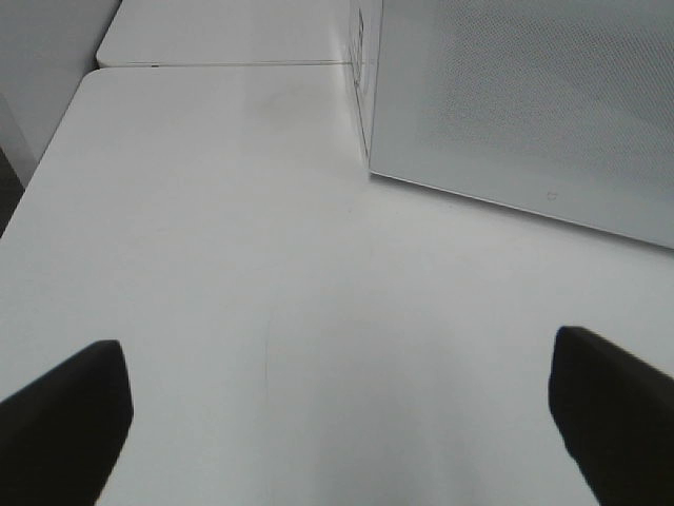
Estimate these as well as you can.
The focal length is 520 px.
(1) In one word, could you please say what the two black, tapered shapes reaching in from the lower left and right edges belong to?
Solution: Gripper
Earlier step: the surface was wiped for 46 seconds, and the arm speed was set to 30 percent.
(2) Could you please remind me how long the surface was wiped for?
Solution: The surface was wiped for 46 seconds.
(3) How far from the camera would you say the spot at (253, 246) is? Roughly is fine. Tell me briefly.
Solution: Approximately 49 cm.
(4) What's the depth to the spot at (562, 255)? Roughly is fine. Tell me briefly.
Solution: About 48 cm from the camera.
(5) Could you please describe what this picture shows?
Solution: A mostly bare, pale surface is seen from above, with a grey, finely dotted panel at the upper right, a white section beyond a seam at the top, and two black gripper fingers at the lower corners.
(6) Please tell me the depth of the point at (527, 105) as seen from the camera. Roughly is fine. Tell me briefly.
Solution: Roughly 42 cm from the viewpoint.
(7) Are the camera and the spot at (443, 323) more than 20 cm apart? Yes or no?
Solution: yes
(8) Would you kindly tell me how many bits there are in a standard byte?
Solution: A standard byte has eight bits.
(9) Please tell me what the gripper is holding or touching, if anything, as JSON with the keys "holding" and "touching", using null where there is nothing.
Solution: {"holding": null, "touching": null}
